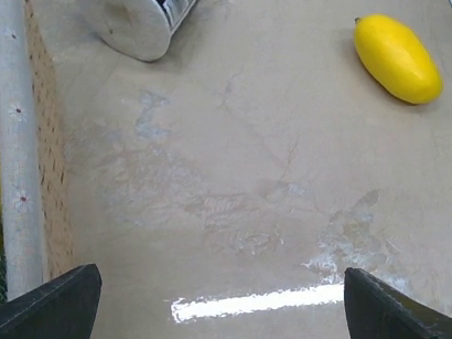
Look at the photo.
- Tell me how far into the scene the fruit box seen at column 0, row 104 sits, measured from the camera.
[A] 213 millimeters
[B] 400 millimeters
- A
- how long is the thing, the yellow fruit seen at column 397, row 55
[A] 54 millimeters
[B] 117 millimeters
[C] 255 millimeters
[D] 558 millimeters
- B
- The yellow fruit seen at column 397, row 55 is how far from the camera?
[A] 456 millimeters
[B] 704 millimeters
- A
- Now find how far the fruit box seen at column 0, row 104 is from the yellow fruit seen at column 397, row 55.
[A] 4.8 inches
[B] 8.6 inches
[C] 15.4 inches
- C
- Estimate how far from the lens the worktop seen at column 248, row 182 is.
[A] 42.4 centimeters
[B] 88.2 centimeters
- A
